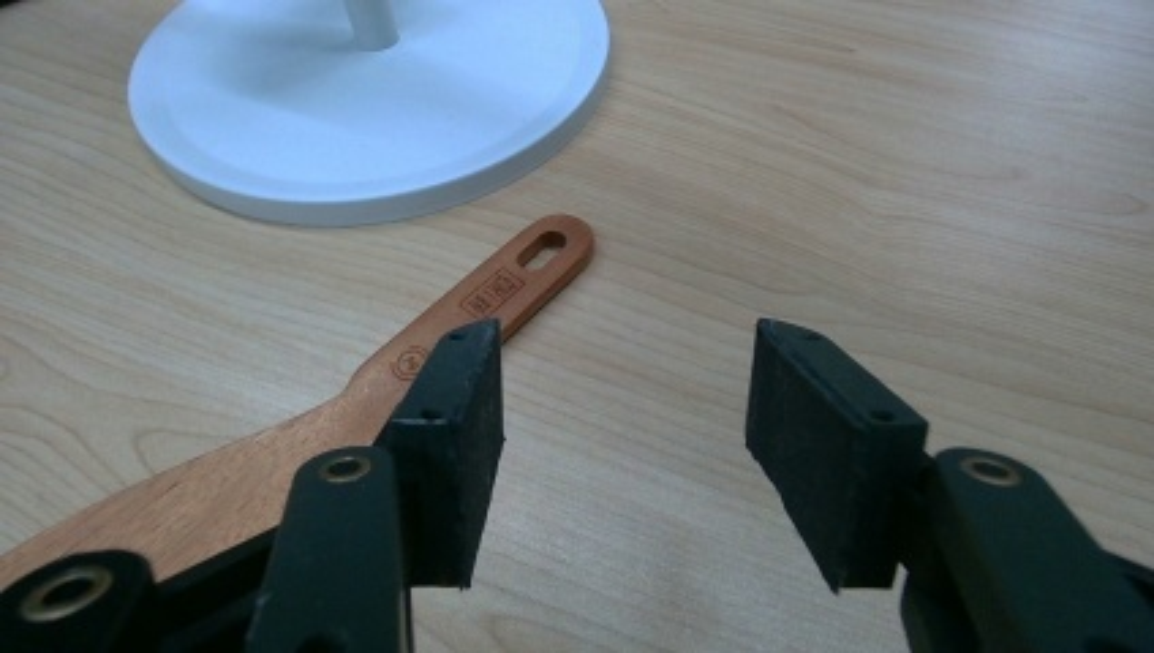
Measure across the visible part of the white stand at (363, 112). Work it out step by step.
Actual size ≈ 18.5 cm
Opposite edges: (132, 112), (589, 112)
Size in the image = 589 − 132 = 457 px
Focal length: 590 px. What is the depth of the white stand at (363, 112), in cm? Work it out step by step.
Depth = focal length × actual size ÷ size in the image = 590 × 18.5 ÷ 457 = 23.9 cm
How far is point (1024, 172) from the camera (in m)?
0.23
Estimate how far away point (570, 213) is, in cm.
21.9
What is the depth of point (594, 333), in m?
0.19
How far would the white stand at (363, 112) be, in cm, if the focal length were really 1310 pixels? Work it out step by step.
Depth = focal length × actual size ÷ size in the image = 1310 × 18.5 ÷ 457 = 53.0 cm
